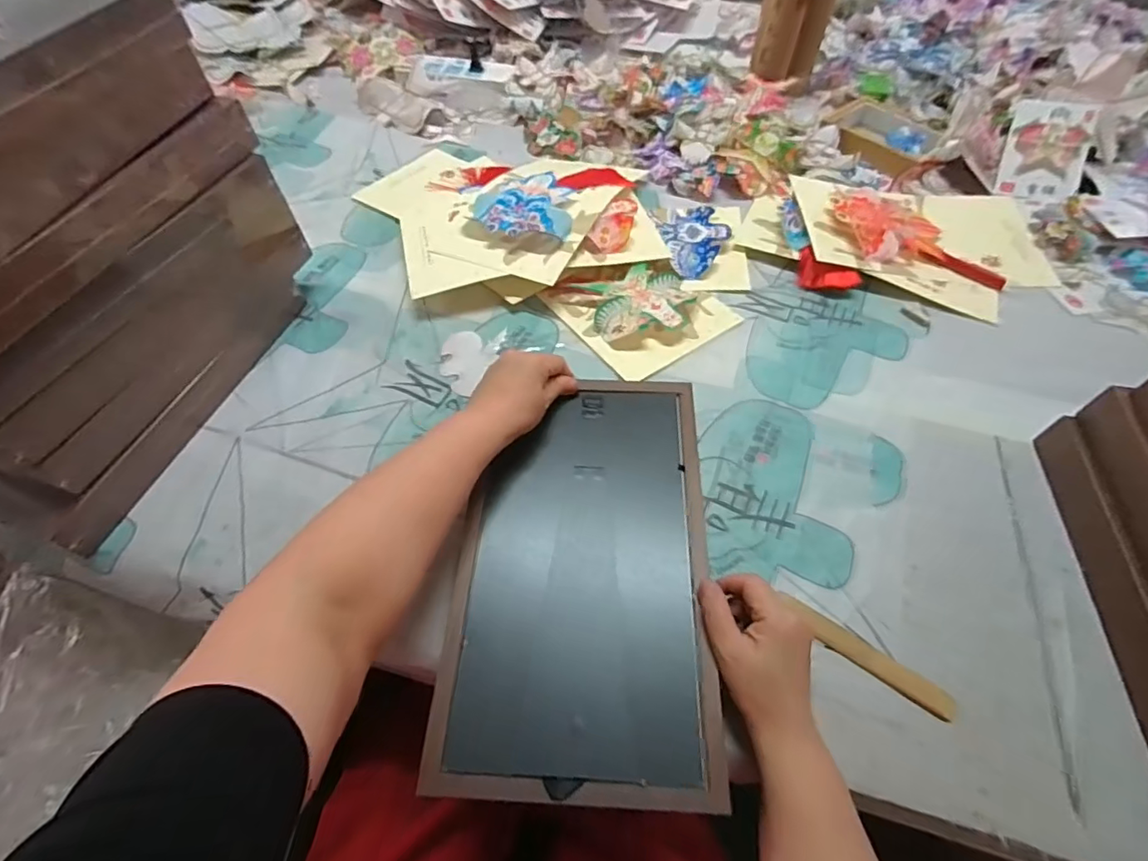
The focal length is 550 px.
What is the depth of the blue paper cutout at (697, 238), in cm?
71.4
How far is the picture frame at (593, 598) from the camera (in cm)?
44.5
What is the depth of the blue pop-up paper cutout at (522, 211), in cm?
68.2
